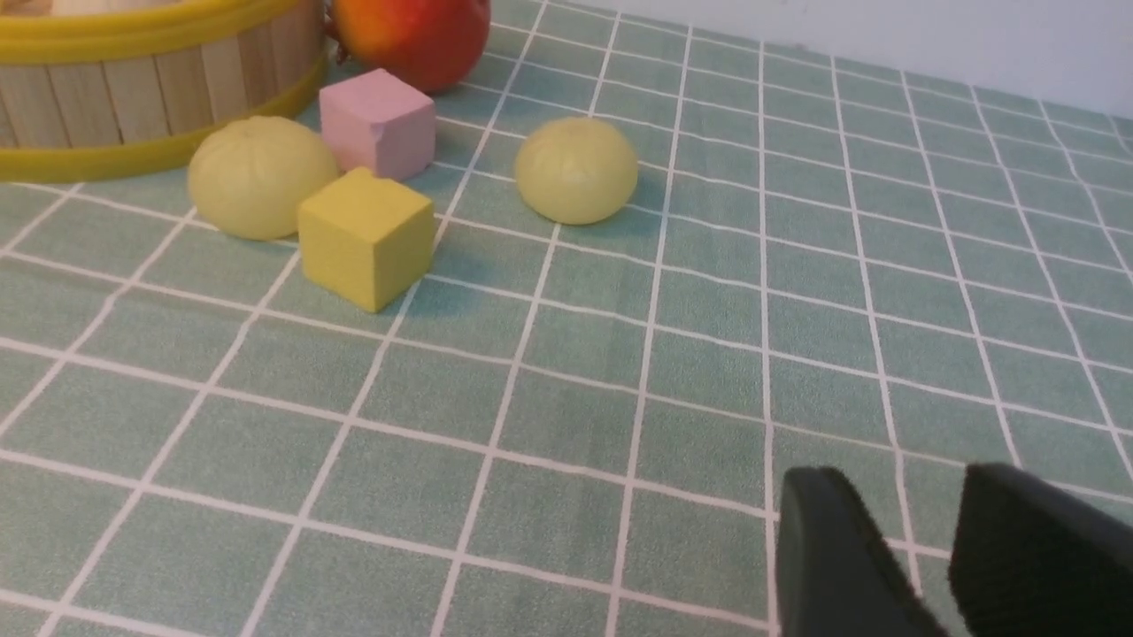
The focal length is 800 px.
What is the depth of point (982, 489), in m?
0.11
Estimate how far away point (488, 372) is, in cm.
29.7
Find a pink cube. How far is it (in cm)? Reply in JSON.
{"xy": [380, 121], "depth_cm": 34.2}
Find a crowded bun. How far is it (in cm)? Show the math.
Location: (254, 176)
Edge pixels: (217, 228), (298, 123)
Apparent size = sqrt((298 - 217)^2 + (228 - 123)^2) = 133 px
True size ≈ 5.4 cm
Distance = focal length * true size / apparent size = 800 * 5.4 / 133 = 32.5 cm
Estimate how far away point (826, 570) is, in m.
0.08
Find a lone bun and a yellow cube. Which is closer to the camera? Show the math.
Lone bun: pixel (575, 171), depth ≈ 34.5 cm
Yellow cube: pixel (364, 236), depth ≈ 28.6 cm
Comparison: 28.6 < 34.5
Closer to the camera: yellow cube
